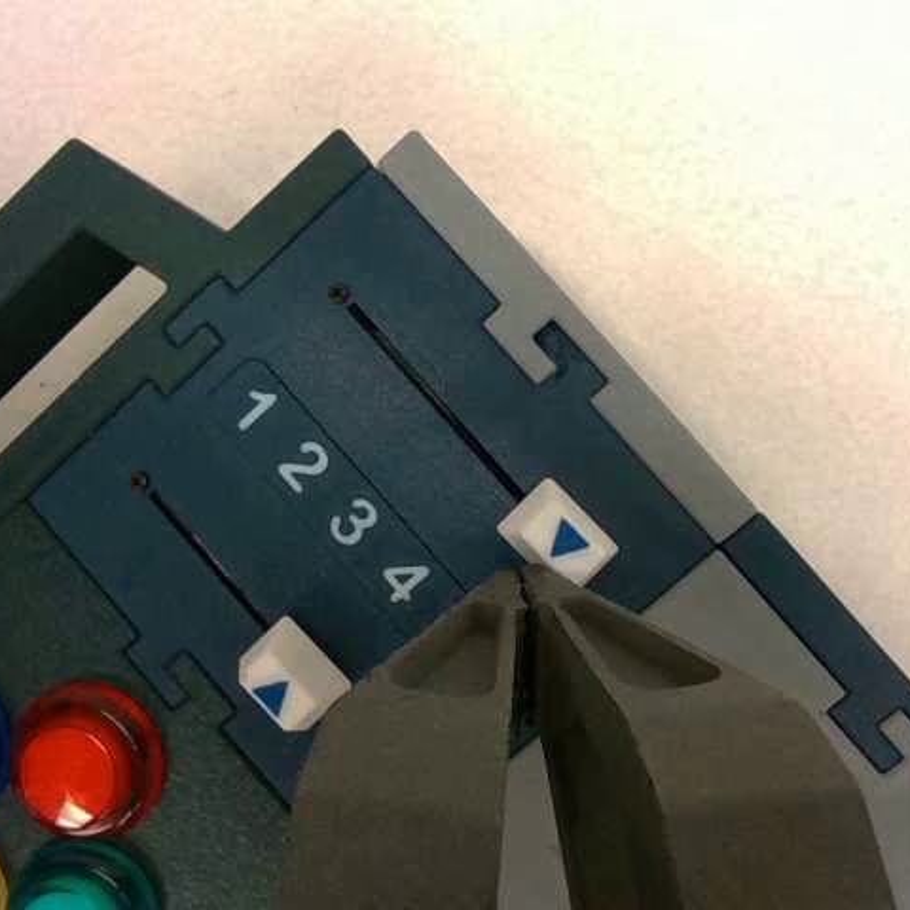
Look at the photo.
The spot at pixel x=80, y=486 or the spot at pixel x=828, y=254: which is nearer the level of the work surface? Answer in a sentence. The one that's lower is the spot at pixel x=828, y=254.
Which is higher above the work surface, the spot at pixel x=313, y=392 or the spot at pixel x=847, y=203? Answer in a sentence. Of the spot at pixel x=313, y=392 and the spot at pixel x=847, y=203, the spot at pixel x=313, y=392 is higher.
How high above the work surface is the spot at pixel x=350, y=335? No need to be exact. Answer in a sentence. The spot at pixel x=350, y=335 is 3 in above the work surface.
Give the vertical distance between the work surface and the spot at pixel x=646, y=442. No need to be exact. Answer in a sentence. Relative to the work surface, the height of the spot at pixel x=646, y=442 is 3 in.
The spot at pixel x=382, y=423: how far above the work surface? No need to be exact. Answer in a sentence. Relative to the work surface, the height of the spot at pixel x=382, y=423 is 3 in.
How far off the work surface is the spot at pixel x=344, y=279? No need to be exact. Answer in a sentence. The spot at pixel x=344, y=279 is 3 in above the work surface.
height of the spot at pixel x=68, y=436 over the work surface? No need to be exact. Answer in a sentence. Measured up from the work surface, the spot at pixel x=68, y=436 is at 3 in.
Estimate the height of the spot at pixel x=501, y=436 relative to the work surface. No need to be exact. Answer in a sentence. Measured up from the work surface, the spot at pixel x=501, y=436 is at 3 in.
